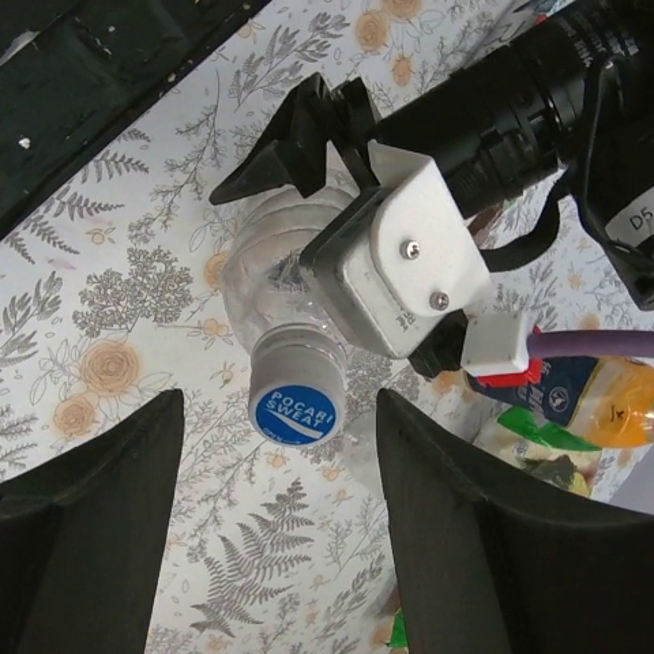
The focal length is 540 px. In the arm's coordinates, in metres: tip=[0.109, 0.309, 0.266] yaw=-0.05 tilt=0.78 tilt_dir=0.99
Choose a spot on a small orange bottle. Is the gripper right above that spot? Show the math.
Small orange bottle: at (615, 402)
Going straight down, the gripper lands at: (269, 394)
Offset right in the image ≈ 0.276 m
Offset up in the image ≈ -0.068 m
Image right, in the arm's axes = (cos(yaw), sin(yaw)) = (cos(-0.05), sin(-0.05)) = (0.999, -0.050)
Image up, in the arm's axes = (-sin(yaw), cos(yaw)) = (0.050, 0.999)
Move = offset right × image right + offset up × image up = 0.276 × (0.999, -0.050) + (-0.068) × (0.050, 0.999) = (0.272, -0.082) m
New position = tip + move = (0.109, 0.309) + (0.272, -0.082) = (0.381, 0.227) m
Distance to move = √(0.272² + (-0.082)²) = 0.284 m
Lined up (within 0.02 m)? 0.284 ≥ 0.02, so no
